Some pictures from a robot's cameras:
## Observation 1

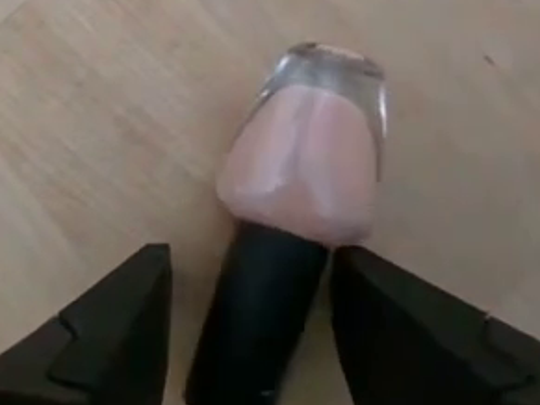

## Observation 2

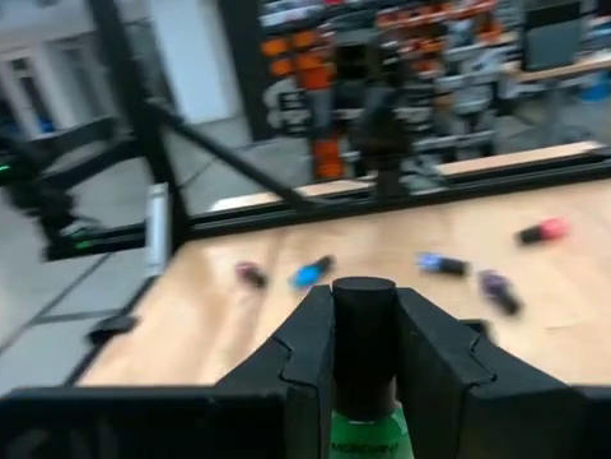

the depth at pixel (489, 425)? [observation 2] 0.052 m.
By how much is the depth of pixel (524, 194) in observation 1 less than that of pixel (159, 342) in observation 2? 0.375 m.
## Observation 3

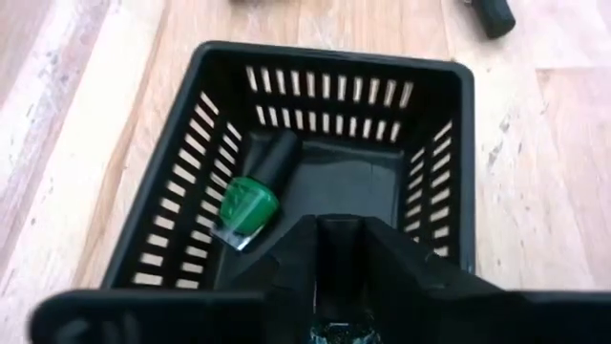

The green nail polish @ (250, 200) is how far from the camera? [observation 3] 0.139 m.
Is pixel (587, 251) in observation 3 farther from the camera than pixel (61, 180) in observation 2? No.
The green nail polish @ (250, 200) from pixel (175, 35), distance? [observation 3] 0.142 m.
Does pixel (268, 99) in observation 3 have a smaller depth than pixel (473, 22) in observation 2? Yes.
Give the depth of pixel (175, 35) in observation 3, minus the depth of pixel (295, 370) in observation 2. 0.146 m.
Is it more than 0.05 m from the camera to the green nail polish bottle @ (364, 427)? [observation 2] Yes.
